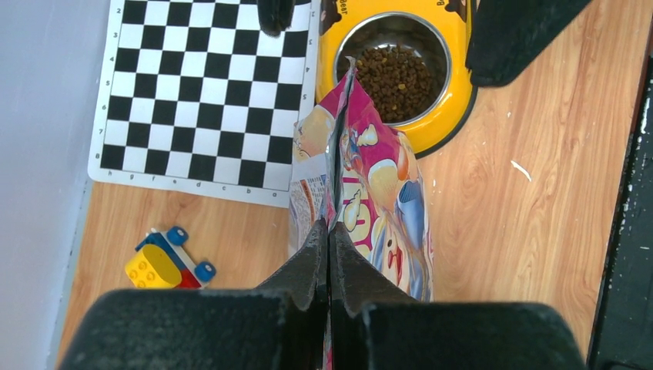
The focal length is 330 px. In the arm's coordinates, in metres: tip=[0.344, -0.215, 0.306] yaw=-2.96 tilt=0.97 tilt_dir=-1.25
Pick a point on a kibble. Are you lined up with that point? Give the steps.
Kibble: at (395, 79)
Going straight down, the gripper lands at: (373, 217)
Gap right in the image: about 0.028 m
Gap up in the image: about 0.172 m
Image right, in the arm's axes = (cos(yaw), sin(yaw)) = (cos(-2.96), sin(-2.96)) = (-0.984, -0.181)
Image up, in the arm's axes = (-sin(yaw), cos(yaw)) = (0.181, -0.984)
Move = gap right * image right + gap up * image up = 0.028 * (-0.984, -0.181) + 0.172 * (0.181, -0.984) = (0.004, -0.174) m
Goal = tip + move = (0.344, -0.215) + (0.004, -0.174) = (0.348, -0.389) m
Length of the move = sqrt(0.004^2 + (-0.174)^2) = 0.174 m
Lined up (within 0.02 m)? 0.174 >= 0.02, so no
